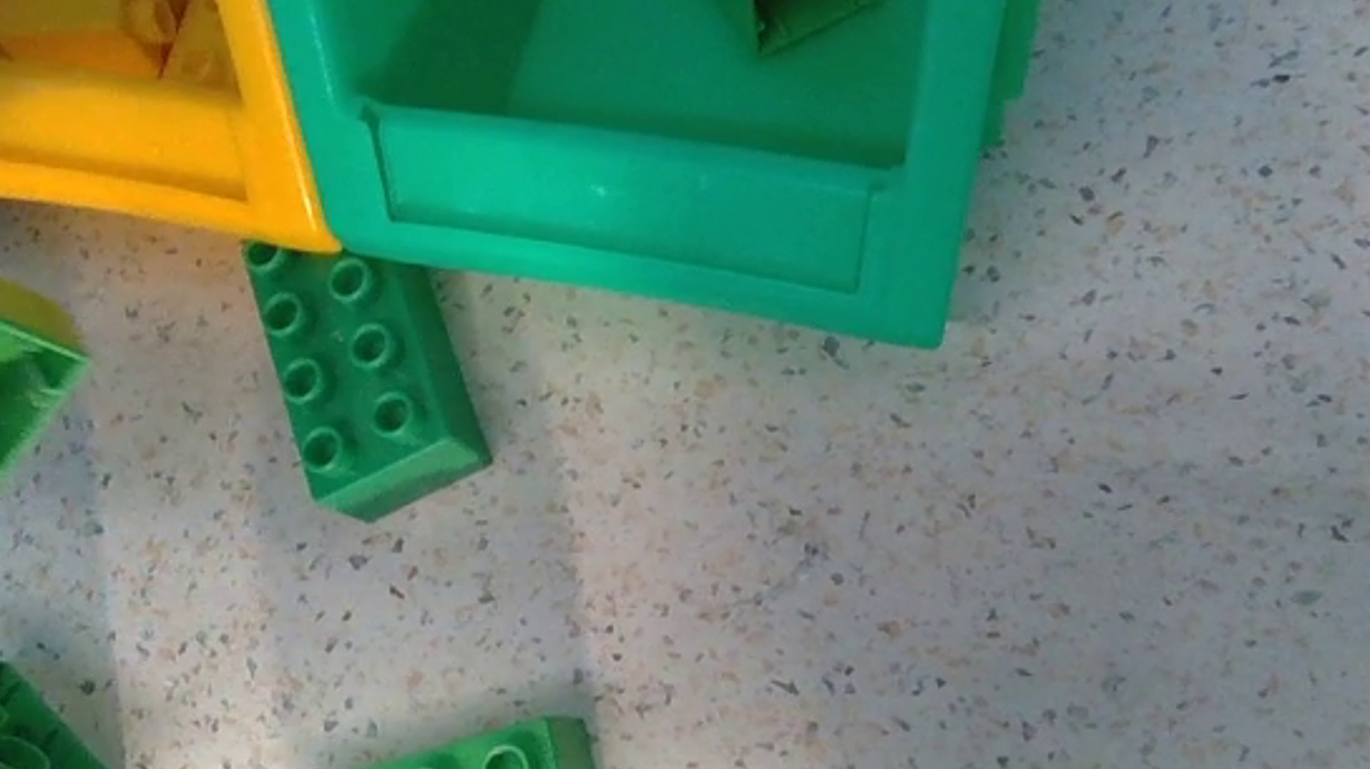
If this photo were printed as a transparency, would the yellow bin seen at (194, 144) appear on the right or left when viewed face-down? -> right
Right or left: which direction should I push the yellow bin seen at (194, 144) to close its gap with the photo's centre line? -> right
